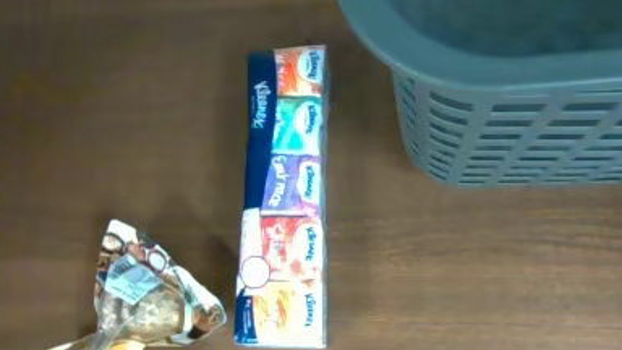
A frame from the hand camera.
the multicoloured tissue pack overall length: 10.4in.
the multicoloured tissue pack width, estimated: 2.6in.
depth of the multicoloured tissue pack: 17.2in.
